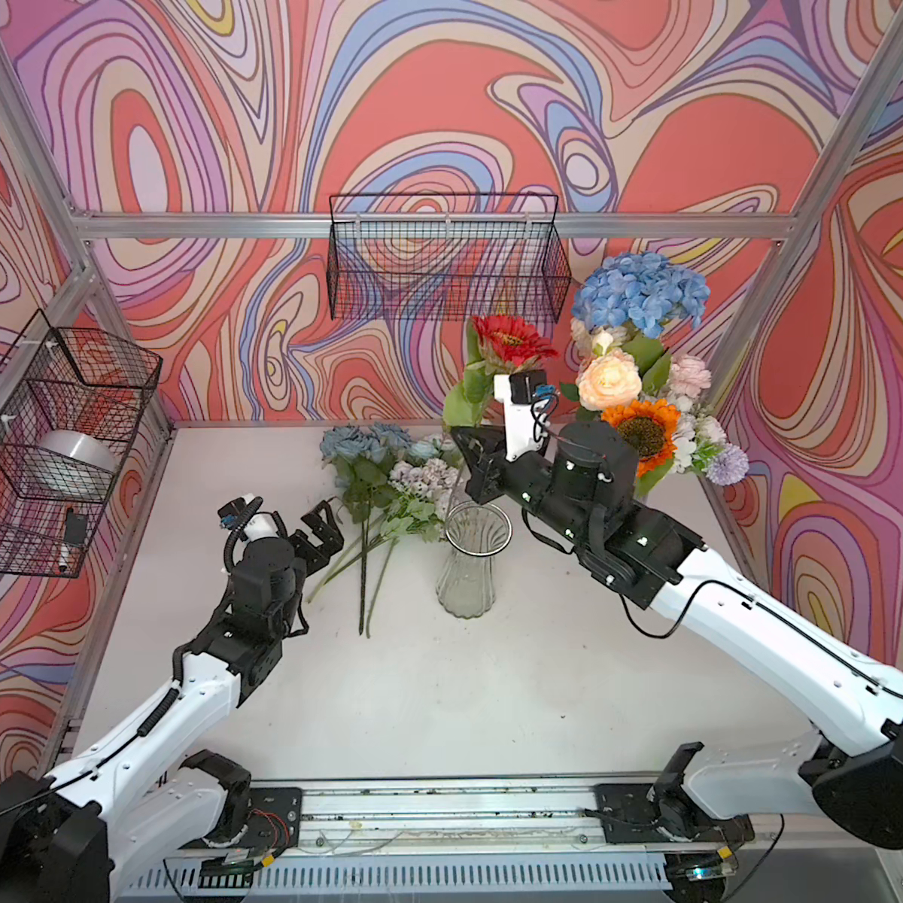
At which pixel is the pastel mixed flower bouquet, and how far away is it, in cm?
(701, 447), 79.1 cm
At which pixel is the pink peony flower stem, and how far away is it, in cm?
(690, 376), 85.8 cm
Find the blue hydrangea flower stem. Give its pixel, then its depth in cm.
(643, 290), 75.4 cm
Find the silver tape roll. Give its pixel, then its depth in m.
(76, 463), 0.709 m
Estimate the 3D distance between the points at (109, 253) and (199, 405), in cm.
36.1
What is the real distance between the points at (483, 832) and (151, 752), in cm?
48.3
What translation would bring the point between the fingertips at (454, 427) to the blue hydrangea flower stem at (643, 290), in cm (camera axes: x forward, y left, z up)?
8.3, -26.7, 19.5
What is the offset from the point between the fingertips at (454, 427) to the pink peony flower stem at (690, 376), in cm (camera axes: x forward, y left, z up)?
18.7, -38.5, 9.5
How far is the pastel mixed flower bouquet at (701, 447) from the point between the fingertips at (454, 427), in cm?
38.5
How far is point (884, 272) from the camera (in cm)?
78.0
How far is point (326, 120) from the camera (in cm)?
84.0
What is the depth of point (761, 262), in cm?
101.0
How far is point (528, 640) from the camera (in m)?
0.920
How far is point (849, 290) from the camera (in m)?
0.841
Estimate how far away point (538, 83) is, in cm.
81.0
